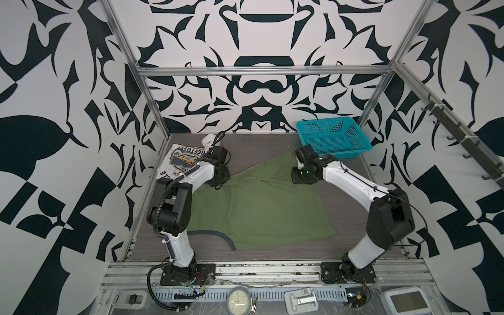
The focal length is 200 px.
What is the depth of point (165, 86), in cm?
104.1
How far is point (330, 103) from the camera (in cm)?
113.1
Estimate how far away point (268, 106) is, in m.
1.134
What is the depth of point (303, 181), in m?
0.807
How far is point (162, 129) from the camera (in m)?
1.215
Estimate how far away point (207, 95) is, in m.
1.085
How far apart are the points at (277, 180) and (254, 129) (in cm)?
40.2
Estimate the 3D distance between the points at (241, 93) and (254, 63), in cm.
18.1
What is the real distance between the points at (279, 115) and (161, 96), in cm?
66.6
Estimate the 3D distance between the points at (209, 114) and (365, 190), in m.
0.920
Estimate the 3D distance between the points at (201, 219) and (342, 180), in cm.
61.6
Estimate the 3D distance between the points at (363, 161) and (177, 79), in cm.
112.4
